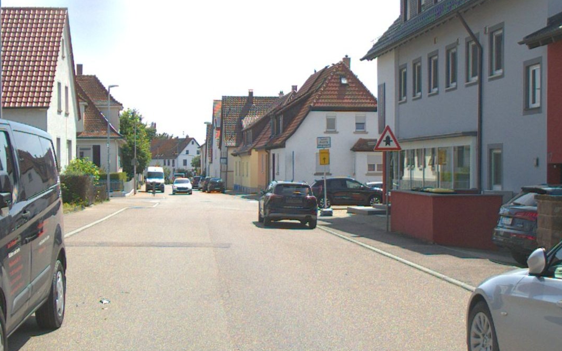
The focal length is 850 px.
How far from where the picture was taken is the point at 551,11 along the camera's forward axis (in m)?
21.2

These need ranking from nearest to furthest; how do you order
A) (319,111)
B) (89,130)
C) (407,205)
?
(407,205) < (319,111) < (89,130)

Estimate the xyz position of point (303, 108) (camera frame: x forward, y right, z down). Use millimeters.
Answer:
(63461, 1637, -4752)

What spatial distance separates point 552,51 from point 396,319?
13449 mm

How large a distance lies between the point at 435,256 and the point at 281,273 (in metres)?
4.75

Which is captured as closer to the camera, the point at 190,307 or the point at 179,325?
the point at 179,325

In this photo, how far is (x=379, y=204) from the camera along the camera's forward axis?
3773 cm

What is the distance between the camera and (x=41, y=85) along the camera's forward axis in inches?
1554

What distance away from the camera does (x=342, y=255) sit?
60.2 feet

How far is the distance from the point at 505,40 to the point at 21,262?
65.3ft

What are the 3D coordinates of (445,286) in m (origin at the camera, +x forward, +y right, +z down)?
(13.35, 2.57, 1.64)

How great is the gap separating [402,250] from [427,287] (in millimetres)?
6409

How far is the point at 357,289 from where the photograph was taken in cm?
1247

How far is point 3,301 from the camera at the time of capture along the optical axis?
20.0ft

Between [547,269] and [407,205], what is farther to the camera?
[407,205]

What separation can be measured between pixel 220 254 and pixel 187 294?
6207mm

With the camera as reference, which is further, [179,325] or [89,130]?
[89,130]

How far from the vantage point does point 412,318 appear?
982 centimetres

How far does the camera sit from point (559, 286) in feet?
18.3

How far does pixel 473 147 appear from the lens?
1030 inches

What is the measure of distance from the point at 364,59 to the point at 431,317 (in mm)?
28038

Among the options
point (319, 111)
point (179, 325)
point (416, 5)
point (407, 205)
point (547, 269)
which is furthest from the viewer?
point (319, 111)

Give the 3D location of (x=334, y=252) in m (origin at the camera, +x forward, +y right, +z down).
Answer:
(19.09, 1.19, 1.64)
